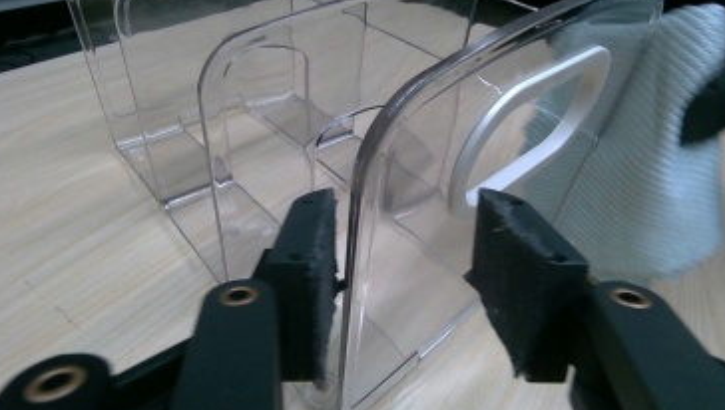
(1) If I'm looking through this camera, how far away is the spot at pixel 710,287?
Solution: About 23.6 centimetres
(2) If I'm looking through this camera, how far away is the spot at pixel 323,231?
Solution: About 8.4 centimetres
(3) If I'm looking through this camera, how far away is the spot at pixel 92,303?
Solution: About 20.7 centimetres
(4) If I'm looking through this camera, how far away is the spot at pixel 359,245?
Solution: About 9.2 centimetres
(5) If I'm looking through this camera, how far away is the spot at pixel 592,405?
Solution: About 6.7 centimetres
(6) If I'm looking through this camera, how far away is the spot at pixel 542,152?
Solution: About 16.6 centimetres
